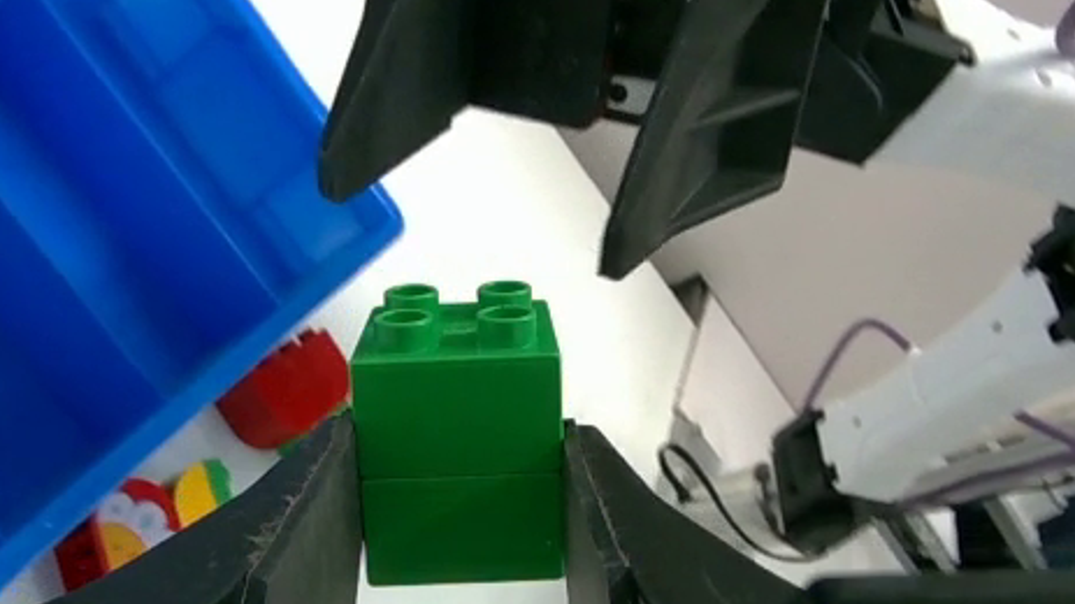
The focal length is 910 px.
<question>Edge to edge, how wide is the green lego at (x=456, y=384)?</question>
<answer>0.031 m</answer>
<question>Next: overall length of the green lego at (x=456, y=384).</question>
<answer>0.045 m</answer>
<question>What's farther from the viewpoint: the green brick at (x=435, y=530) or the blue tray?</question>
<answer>the blue tray</answer>
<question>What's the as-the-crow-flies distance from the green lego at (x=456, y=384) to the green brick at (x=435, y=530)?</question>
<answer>0.025 m</answer>
